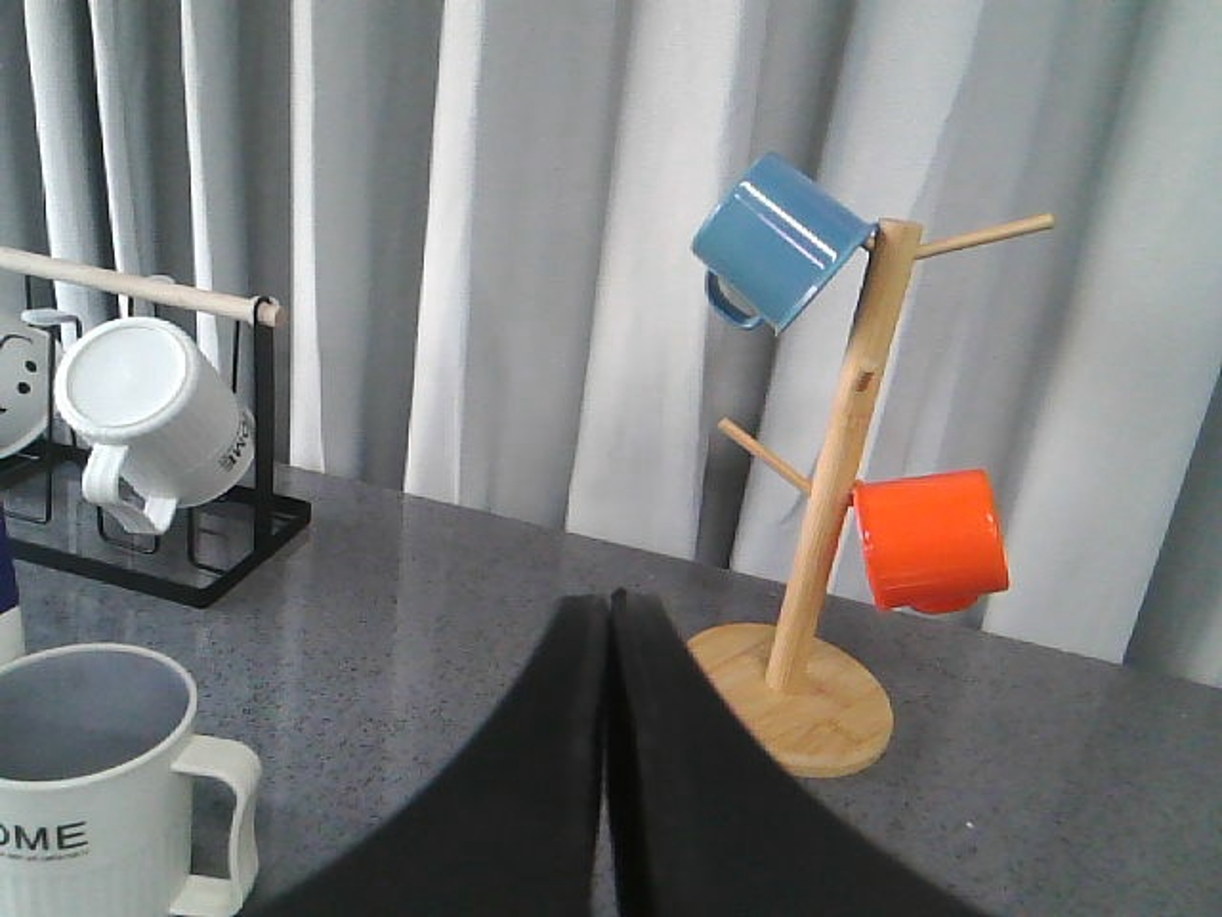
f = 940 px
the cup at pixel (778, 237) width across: 86 mm
